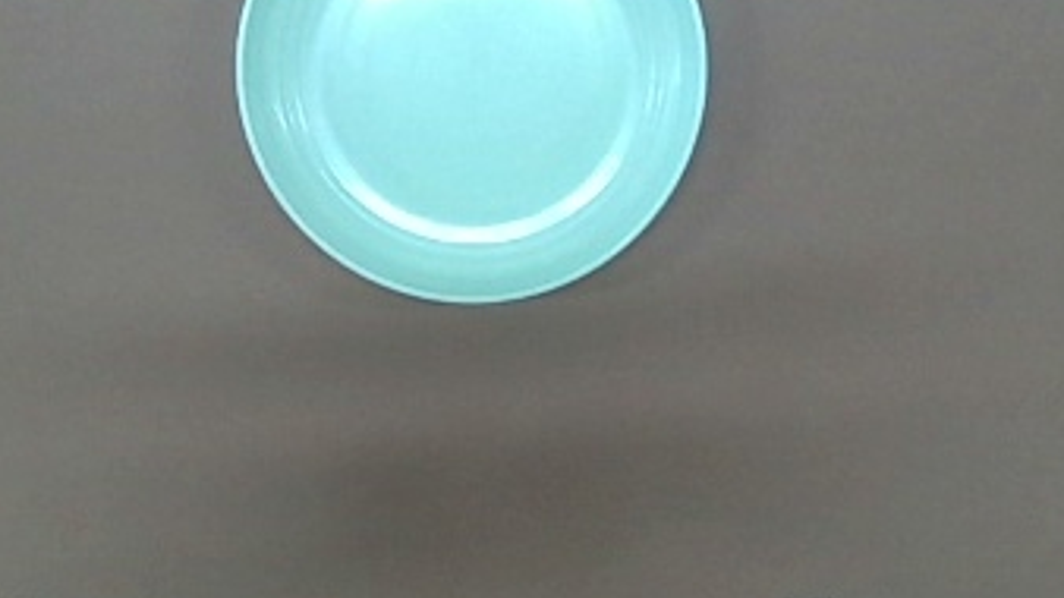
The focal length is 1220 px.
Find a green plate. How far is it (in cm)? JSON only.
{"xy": [467, 64], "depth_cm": 53.0}
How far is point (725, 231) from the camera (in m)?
0.542
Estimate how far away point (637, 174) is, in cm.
52.5
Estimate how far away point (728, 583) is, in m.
0.559
